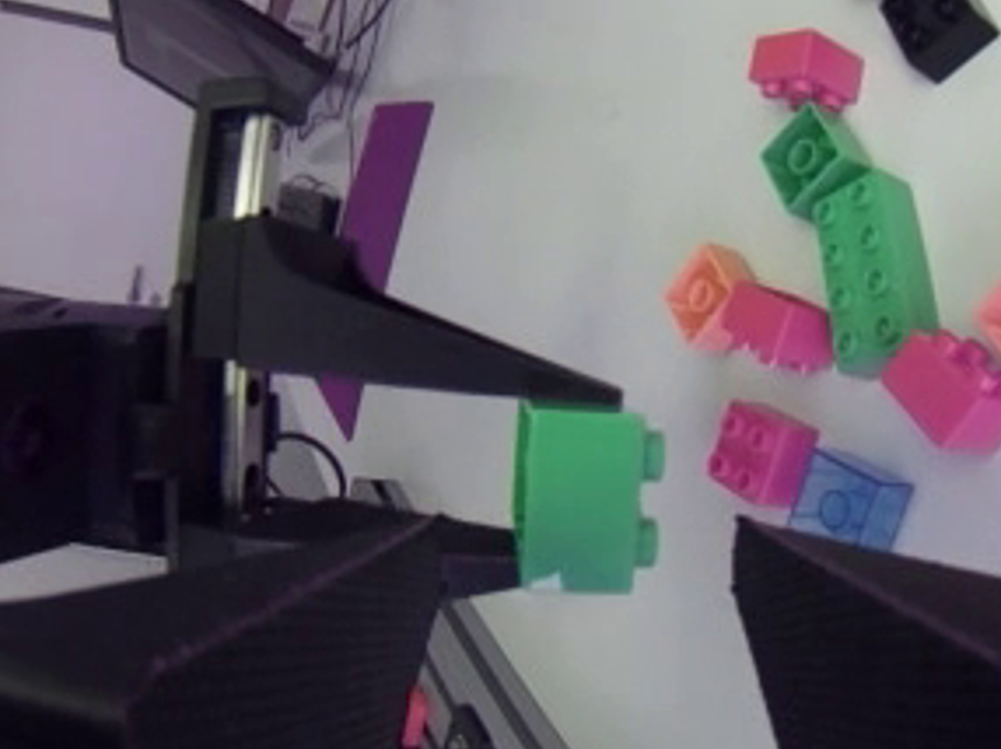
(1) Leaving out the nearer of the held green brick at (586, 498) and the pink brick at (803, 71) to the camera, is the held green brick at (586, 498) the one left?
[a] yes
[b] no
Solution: b
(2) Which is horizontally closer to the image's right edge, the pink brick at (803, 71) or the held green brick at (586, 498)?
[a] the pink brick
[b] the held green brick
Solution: a
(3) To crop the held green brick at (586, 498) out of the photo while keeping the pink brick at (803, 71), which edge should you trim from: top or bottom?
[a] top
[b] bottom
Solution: b
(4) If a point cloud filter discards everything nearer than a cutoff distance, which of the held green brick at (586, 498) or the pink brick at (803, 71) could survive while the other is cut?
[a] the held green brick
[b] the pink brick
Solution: b
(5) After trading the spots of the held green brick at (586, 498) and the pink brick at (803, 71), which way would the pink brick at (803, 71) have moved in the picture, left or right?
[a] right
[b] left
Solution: b
